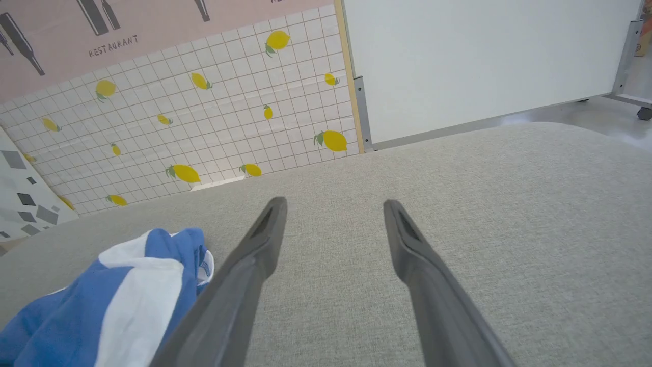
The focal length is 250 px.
**Question:** Report the depth value at the surface at (322, 166).
Options: 41.0 centimeters | 75.9 centimeters
**Answer:** 41.0 centimeters

**Question:** Looking at this photo, what's the depth of the surface at (363, 236)?
Options: 24.2 centimeters | 40.0 centimeters | 14.7 centimeters
**Answer:** 24.2 centimeters

**Question:** Need the closer of the surface at (97, 227) and the surface at (169, 115) to the camera.
Options: the surface at (97, 227) | the surface at (169, 115)
**Answer:** the surface at (97, 227)

**Question:** How far from the camera would you say the surface at (493, 163) is?
Options: 46.7 centimeters | 30.6 centimeters
**Answer:** 30.6 centimeters

**Question:** What's the distance to the surface at (481, 294) from the camera position?
Options: 17.3 centimeters | 11.9 centimeters | 8.2 centimeters | 5.6 centimeters
**Answer:** 17.3 centimeters

**Question:** How much distance lies between the surface at (322, 166) and the surface at (363, 236), point to point?
Options: 19.0 centimeters | 37.3 centimeters
**Answer:** 19.0 centimeters

**Question:** From this vantage point, how far off is the surface at (600, 94)?
Options: 101.1 centimeters | 215.3 centimeters | 458.5 centimeters
**Answer:** 101.1 centimeters

